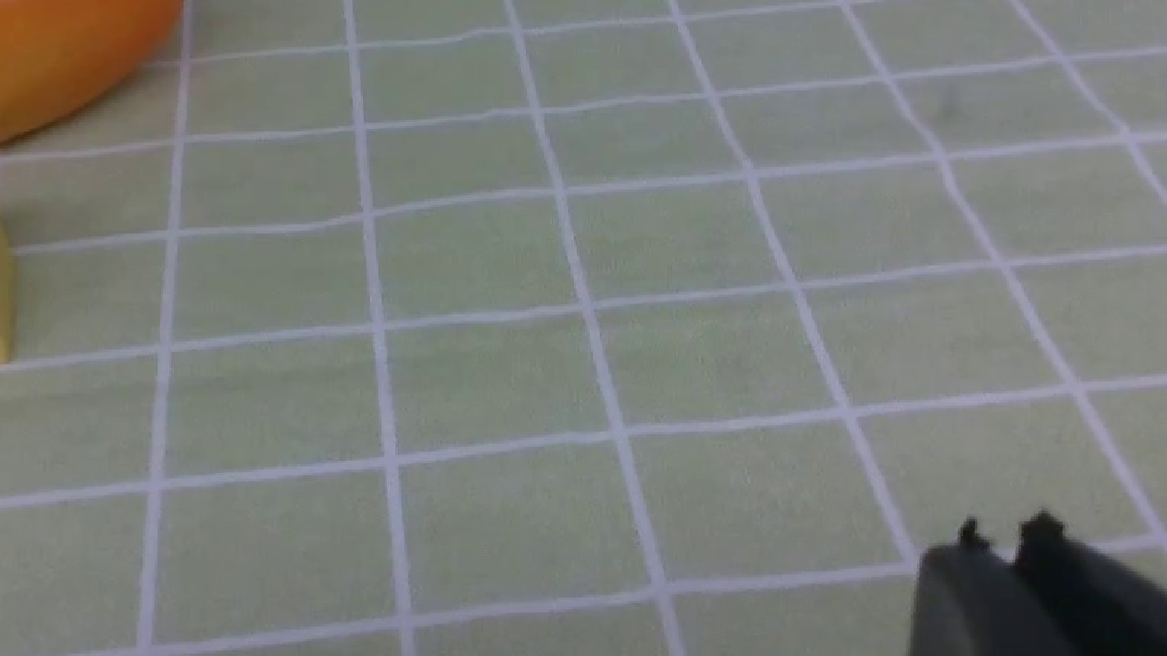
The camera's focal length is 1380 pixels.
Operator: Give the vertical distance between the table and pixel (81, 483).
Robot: About 0.0 cm
